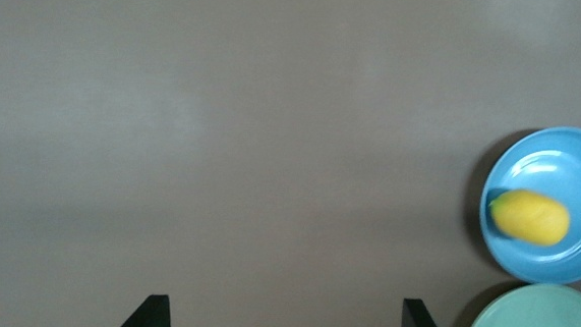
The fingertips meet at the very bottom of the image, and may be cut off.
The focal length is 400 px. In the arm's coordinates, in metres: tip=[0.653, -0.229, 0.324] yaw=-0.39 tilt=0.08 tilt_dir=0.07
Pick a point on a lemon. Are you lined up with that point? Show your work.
Lemon: at (531, 217)
Where the gripper would land: (285, 205)
Offset right in the image ~ 0.280 m
Offset up in the image ~ -0.013 m
Image right, in the arm's axes = (cos(yaw), sin(yaw)) = (cos(-0.39), sin(-0.39)) = (0.925, -0.380)
Image up, in the arm's axes = (-sin(yaw), cos(yaw)) = (0.380, 0.925)
Move = offset right * image right + offset up * image up = 0.280 * (0.925, -0.380) + (-0.013) * (0.380, 0.925) = (0.254, -0.118) m
New position = tip + move = (0.653, -0.229) + (0.254, -0.118) = (0.907, -0.347) m
Length of the move = sqrt(0.254**2 + (-0.118)**2) = 0.280 m
Lined up (within 0.02 m)? 0.280 >= 0.02, so no
